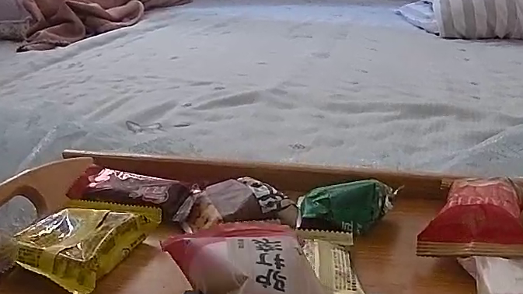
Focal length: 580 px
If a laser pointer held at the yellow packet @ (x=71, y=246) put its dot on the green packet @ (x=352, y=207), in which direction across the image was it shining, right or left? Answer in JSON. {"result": "right"}
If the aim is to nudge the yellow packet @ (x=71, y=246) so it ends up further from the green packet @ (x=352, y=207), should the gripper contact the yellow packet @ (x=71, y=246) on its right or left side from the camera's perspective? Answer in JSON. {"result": "right"}
